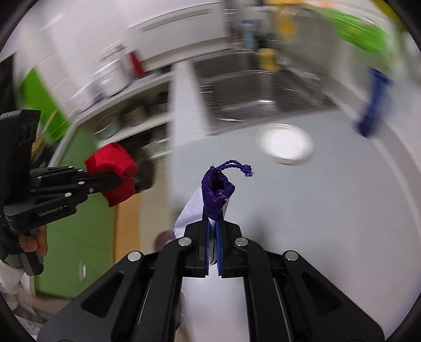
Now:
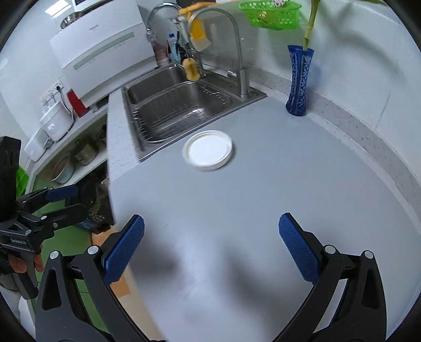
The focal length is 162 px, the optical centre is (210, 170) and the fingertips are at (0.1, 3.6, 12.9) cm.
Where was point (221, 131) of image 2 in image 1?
[301, 129]
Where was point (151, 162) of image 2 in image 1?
[222, 139]
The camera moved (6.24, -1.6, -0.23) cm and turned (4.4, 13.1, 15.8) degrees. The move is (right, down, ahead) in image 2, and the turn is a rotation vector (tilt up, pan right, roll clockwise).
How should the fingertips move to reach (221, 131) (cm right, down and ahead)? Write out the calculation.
Same point in image 1: (301, 129)
Lens distortion: too large to triangulate
Depth ≈ 33.4 cm
Right of the camera ≈ 2.5 cm
Down from the camera ≈ -8.2 cm
From the fingertips = (right, down, depth) - fingertips = (2.5, -8.2, 33.4) - (0.1, 3.6, 12.9) = (2.4, -11.8, 20.5) cm
Between the fingers? no
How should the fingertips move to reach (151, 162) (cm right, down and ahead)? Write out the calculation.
Same point in image 1: (222, 139)
Lens distortion: too large to triangulate
Depth ≈ 34.7 cm
Right of the camera ≈ -13.0 cm
Down from the camera ≈ -1.8 cm
From the fingertips = (right, down, depth) - fingertips = (-13.0, -1.8, 34.7) - (0.1, 3.6, 12.9) = (-13.1, -5.4, 21.8) cm
Between the fingers? no
